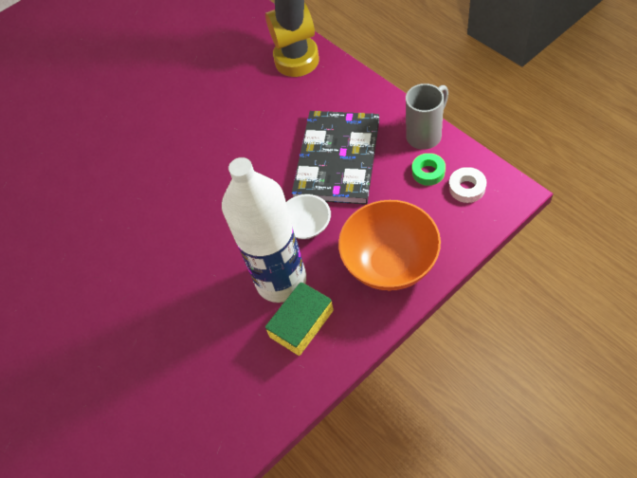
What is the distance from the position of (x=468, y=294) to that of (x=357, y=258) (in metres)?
0.84

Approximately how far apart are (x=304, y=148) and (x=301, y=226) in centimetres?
16.6

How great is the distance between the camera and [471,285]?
1.86m

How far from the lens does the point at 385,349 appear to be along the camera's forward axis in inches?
40.22

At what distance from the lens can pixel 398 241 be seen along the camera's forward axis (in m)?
1.12

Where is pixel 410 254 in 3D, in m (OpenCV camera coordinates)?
(0.158, 0.027, 1.100)

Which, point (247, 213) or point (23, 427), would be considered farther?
point (23, 427)

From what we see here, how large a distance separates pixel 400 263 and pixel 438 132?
0.27 meters

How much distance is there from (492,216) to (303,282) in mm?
350

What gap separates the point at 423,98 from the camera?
3.924ft

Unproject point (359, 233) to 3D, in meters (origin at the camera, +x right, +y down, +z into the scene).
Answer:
(0.071, -0.009, 1.108)

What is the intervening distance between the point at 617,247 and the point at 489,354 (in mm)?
519

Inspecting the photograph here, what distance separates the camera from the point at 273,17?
4.151 feet

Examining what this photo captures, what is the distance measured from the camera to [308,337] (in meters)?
1.03

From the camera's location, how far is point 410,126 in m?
1.19

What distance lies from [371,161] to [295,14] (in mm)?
312

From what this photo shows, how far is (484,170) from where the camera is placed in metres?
1.18

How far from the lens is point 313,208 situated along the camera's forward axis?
3.843 ft

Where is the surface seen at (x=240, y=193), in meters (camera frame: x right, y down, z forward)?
(-0.104, -0.060, 0.868)
